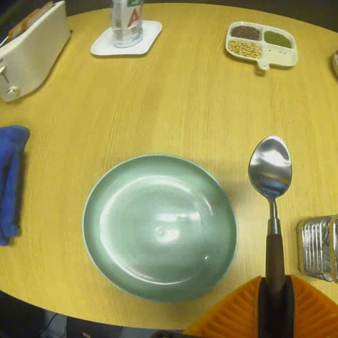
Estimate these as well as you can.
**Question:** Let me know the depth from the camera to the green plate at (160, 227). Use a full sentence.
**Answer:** The depth of the green plate at (160, 227) is 302 mm.

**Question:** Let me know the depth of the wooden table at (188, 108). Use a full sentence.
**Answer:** The depth of the wooden table at (188, 108) is 374 mm.

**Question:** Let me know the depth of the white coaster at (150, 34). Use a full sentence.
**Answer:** The depth of the white coaster at (150, 34) is 430 mm.

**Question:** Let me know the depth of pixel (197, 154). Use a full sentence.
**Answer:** The depth of pixel (197, 154) is 345 mm.

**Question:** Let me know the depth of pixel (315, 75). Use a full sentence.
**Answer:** The depth of pixel (315, 75) is 405 mm.

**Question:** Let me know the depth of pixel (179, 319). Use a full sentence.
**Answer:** The depth of pixel (179, 319) is 261 mm.

